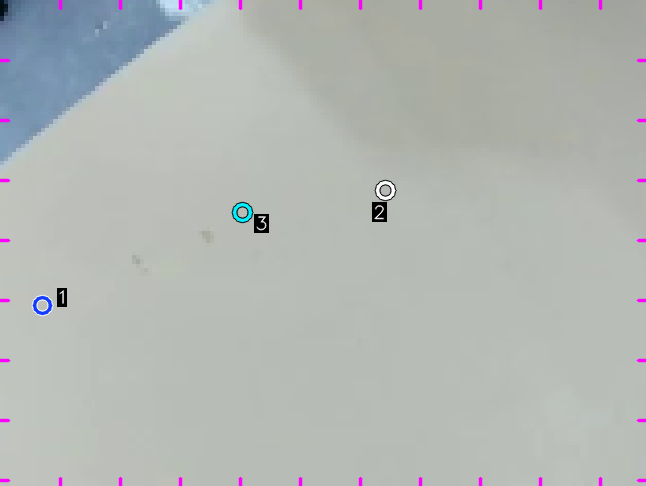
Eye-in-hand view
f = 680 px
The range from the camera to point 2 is four hundred eighty-six millimetres.
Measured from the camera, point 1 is five hundred eight millimetres away.
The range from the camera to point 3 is five hundred one millimetres.
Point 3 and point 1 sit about one hundred seventy-eight millimetres from each other.
